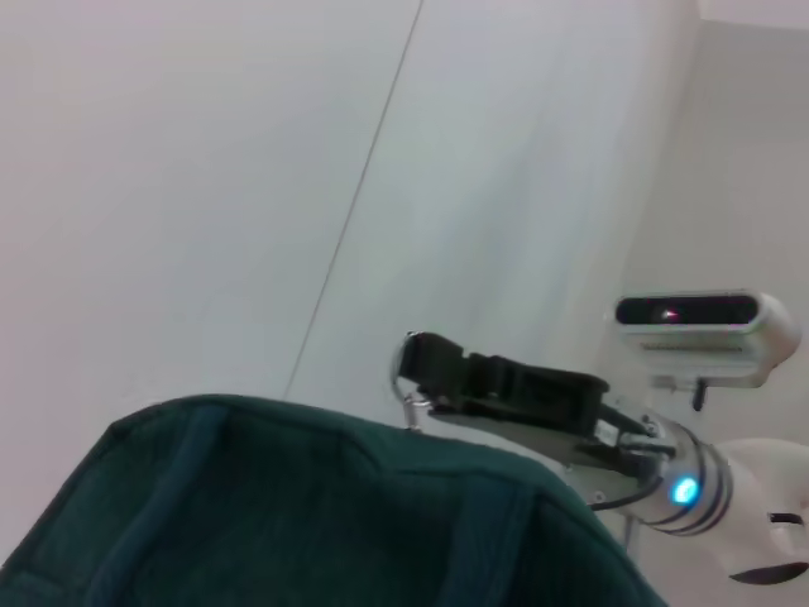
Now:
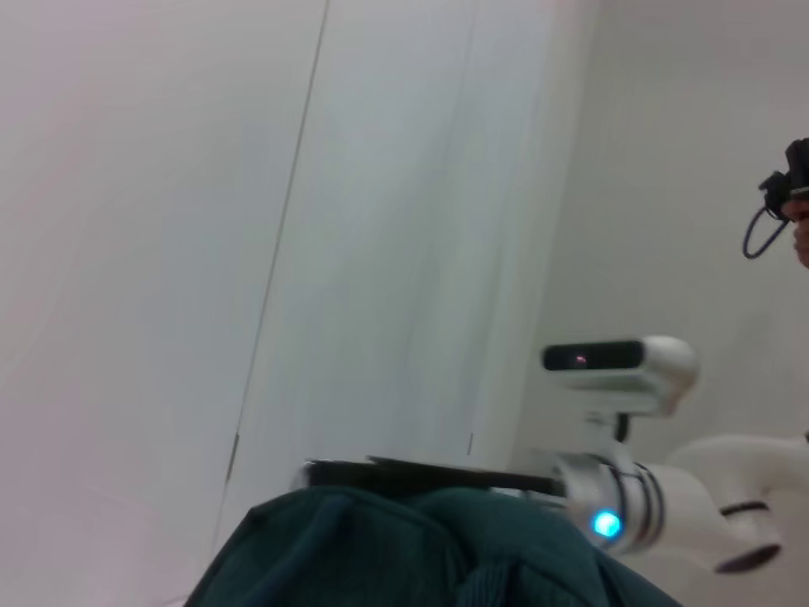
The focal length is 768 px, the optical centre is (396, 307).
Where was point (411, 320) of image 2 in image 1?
[465, 336]
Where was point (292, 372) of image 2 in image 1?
[340, 365]
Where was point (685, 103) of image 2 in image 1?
[774, 158]
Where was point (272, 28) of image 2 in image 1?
[365, 17]
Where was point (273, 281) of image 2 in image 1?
[333, 269]
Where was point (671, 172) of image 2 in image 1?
[752, 227]
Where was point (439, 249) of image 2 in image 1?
[502, 269]
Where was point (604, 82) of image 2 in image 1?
[691, 129]
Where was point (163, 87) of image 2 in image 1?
[252, 57]
